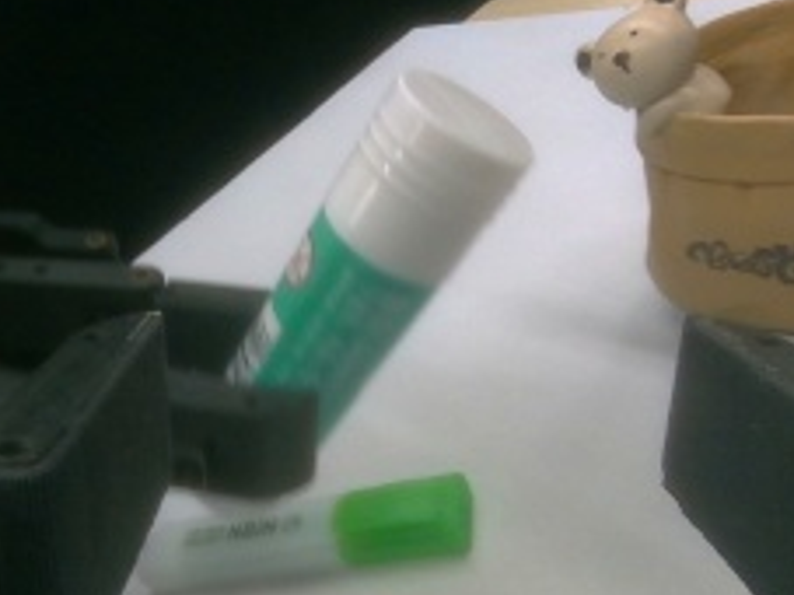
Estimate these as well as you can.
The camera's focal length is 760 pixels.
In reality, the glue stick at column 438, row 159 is 0.023m wide.
